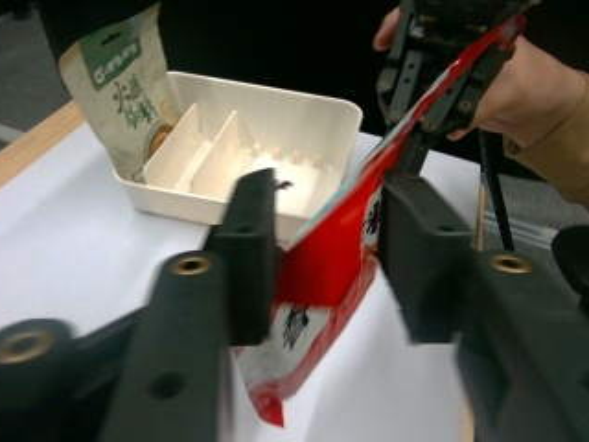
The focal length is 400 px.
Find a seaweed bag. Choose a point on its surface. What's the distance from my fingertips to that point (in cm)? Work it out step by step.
Where the fingertips would meet: pixel (321, 203), depth ≈ 10.8 cm
Seaweed bag: pixel (113, 63), depth ≈ 36.1 cm
Ahead = object depth - fingertip depth = 36.1 - 10.8 = 25.3 cm
Right of the fingertips ≈ -17.8 cm
Down from the fingertips ≈ -13.9 cm
Total distance = √(ahead² + right² + down²) = √(25.3² + (-17.8)² + (-13.9)²) = 33.9 cm
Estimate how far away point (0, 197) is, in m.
0.428
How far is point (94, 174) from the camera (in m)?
0.463
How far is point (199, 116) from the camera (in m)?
0.476
